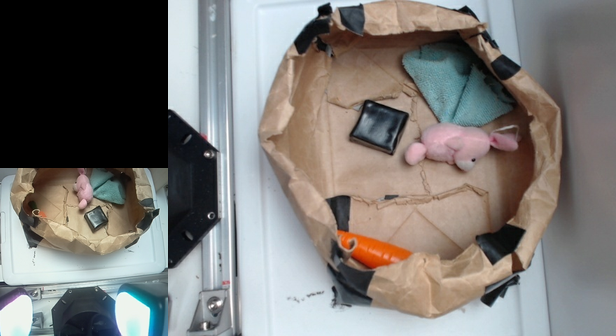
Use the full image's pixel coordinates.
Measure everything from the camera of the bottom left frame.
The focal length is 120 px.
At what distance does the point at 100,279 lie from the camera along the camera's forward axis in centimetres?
29.2

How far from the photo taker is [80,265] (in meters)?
0.290

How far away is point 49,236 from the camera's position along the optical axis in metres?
0.176

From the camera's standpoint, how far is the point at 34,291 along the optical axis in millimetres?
275

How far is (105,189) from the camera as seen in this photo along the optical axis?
11.23 inches

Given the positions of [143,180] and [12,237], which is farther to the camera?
[12,237]

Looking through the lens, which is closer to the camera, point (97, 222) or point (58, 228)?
point (58, 228)

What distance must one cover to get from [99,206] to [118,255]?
13.2 centimetres

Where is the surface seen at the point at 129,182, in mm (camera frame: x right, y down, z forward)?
(114, -171, 286)

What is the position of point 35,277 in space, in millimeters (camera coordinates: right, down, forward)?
(-121, 65, 278)

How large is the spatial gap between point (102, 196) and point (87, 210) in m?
0.053

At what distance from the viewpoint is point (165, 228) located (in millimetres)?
317

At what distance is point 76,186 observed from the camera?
0.902 ft

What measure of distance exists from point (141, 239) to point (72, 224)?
0.599 ft

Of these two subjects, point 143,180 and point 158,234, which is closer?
point 143,180

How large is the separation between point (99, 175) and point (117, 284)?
0.893 ft

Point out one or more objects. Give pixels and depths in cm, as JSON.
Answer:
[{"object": "box", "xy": [96, 217], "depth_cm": 28.3}]

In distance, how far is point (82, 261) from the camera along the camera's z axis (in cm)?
29.1
